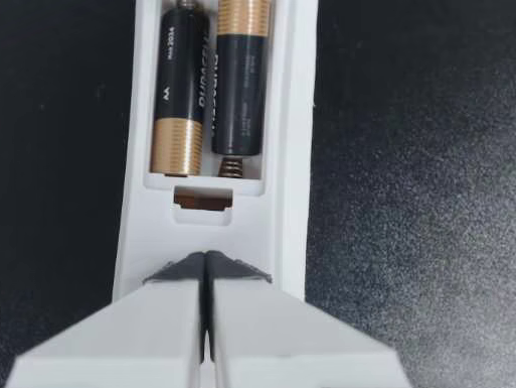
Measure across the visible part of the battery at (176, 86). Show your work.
Actual span: about 1.4 cm
Opposite edges: (156, 85), (206, 89)
Apparent span = sqrt((206 - 156)^2 + (89 - 85)^2) = 50 px
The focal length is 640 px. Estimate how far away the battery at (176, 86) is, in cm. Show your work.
Distance = focal length * actual span / apparent span = 640 * 1.4 / 50 = 17.9 cm
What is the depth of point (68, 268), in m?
0.191
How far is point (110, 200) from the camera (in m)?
0.192
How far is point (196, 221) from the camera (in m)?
0.163
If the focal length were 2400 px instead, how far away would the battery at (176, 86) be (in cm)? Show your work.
Distance = focal length * actual span / apparent span = 2400 * 1.4 / 50 = 67.2 cm
